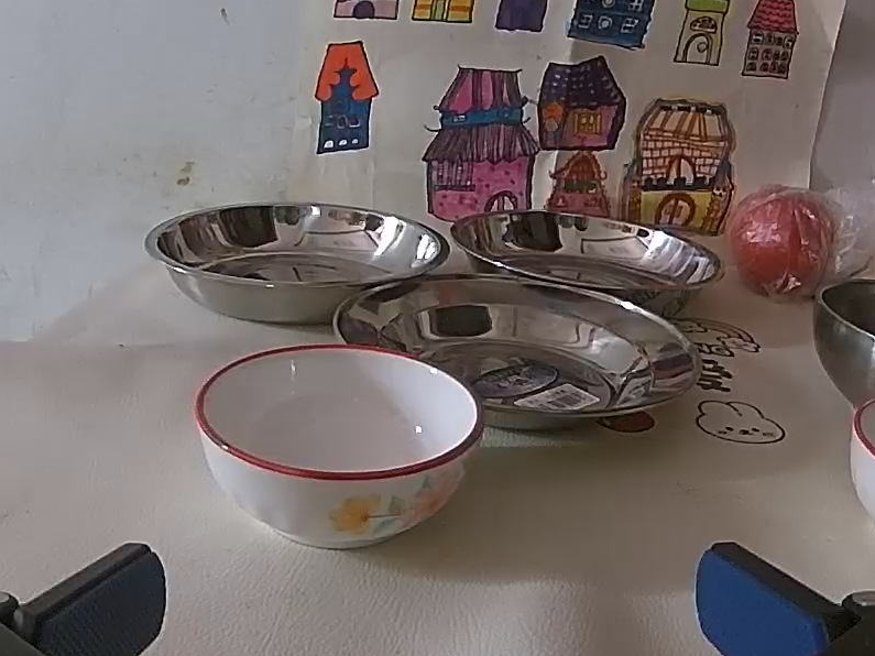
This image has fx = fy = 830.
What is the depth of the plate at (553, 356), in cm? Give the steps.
Actual span ≈ 15.1 cm
Edges: (336, 327), (694, 378)
Span in pixels = √((694 − 336)² + (378 − 327)²) = 362 px
Depth = focal length × actual span / span in pixels = 830 × 15.1 / 362 = 34.6 cm
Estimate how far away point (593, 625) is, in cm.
21.0
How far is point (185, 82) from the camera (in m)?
0.56
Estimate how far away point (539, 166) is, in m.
0.56
